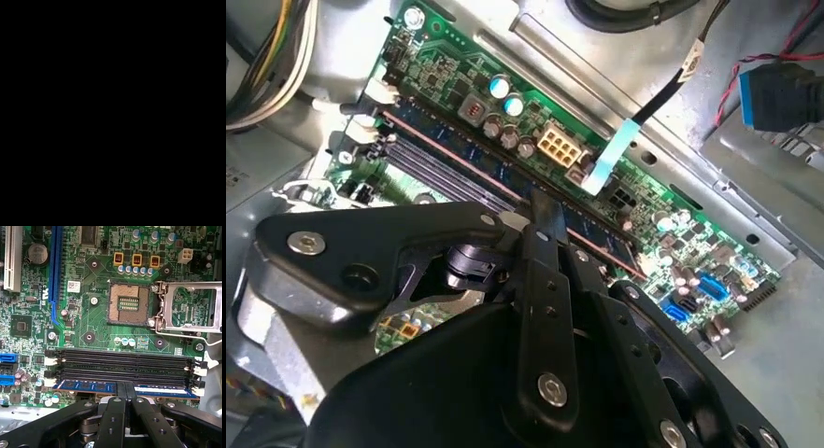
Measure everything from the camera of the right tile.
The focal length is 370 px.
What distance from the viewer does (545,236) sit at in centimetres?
12.5

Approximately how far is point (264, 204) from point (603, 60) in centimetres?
16.3

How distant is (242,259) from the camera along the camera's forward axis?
173 millimetres

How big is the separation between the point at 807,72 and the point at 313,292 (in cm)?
15.7

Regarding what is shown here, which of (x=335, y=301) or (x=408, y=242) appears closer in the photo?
(x=335, y=301)

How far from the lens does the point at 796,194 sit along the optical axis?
0.13 m

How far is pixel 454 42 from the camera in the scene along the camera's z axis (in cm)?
15.4

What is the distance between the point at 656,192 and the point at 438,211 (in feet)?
0.41

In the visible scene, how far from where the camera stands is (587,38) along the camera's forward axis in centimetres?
16.5

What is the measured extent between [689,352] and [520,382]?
2.30 inches

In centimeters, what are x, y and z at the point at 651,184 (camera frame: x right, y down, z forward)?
(6.4, -2.0, 18.5)

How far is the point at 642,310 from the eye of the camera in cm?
11.0

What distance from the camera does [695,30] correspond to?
6.32 inches

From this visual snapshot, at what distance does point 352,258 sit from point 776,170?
0.15m

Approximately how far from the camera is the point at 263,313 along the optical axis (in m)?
0.07

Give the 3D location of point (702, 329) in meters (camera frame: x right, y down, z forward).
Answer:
(0.113, 0.067, 0.233)

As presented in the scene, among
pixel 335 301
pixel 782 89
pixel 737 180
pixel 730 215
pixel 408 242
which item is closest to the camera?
pixel 335 301

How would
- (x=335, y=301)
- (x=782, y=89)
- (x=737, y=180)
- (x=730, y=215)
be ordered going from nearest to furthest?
(x=335, y=301)
(x=782, y=89)
(x=737, y=180)
(x=730, y=215)

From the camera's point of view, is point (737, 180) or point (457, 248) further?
point (737, 180)

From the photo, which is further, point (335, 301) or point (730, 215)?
point (730, 215)

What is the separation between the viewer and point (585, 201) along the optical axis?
0.19 metres

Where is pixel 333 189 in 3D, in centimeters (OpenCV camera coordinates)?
(-8.9, -1.6, 17.1)

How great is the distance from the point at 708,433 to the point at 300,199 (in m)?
0.17
